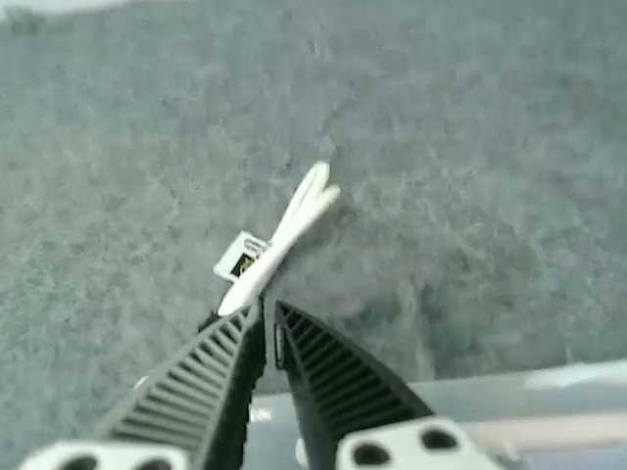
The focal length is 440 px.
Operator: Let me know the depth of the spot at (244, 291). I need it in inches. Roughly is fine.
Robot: Close to 8 inches.
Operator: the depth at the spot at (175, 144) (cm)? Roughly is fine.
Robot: Estimated at 26 centimeters.
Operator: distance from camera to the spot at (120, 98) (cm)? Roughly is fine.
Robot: Close to 29 centimeters.
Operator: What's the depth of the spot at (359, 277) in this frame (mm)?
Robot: 206 millimeters.
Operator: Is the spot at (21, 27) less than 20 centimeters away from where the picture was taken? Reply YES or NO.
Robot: NO.
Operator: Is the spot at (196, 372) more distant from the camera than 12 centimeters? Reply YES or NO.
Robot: NO.
